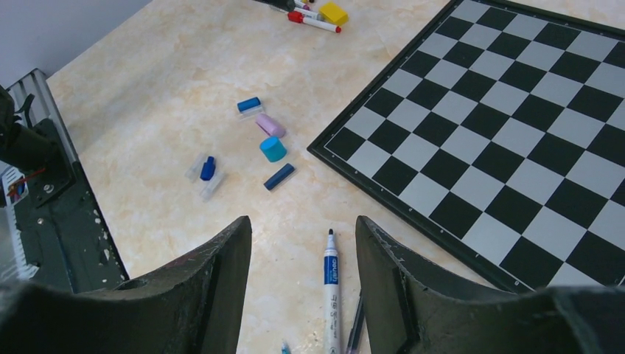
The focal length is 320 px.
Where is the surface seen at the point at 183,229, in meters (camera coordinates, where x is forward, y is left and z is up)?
(0.404, 0.165, -0.064)

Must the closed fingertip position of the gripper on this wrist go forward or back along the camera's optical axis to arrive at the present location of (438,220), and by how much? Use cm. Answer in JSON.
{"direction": "forward", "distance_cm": 15.5}

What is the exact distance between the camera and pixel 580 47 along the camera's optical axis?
34.8cm

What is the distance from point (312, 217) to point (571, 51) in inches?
13.46

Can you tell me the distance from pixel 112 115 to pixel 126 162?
0.408ft

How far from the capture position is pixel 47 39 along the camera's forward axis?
2.245 ft

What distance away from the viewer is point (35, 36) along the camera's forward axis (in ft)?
2.202

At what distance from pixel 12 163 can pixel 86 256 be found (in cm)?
22.2

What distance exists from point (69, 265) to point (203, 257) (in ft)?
1.478

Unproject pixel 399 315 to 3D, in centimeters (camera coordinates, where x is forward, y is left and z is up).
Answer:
(7.9, -2.2, -3.4)

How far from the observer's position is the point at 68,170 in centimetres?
50.2

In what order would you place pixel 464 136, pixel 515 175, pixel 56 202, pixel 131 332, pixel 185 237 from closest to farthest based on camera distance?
1. pixel 131 332
2. pixel 515 175
3. pixel 464 136
4. pixel 185 237
5. pixel 56 202

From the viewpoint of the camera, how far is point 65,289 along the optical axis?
0.402 metres

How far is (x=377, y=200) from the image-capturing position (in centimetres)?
33.3

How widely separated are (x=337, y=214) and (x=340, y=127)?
0.343 feet

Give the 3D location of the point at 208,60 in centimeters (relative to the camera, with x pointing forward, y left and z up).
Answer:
(55.2, 18.2, 20.7)

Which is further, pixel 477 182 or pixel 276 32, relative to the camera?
pixel 276 32

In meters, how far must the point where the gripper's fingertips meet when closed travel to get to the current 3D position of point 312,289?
0.201

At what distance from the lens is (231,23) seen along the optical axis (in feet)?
1.918

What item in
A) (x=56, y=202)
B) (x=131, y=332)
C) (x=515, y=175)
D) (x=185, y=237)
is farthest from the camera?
(x=56, y=202)

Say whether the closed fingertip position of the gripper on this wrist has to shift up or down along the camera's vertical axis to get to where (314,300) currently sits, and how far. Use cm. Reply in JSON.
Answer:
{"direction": "down", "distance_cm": 10.2}

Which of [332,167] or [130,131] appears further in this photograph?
[130,131]

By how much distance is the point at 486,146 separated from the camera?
0.324m

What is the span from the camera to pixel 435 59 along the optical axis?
39.4cm

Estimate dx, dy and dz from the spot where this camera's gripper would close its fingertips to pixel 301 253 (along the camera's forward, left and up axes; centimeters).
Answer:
(19.9, 0.9, -6.0)

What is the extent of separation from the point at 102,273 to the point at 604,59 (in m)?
0.632
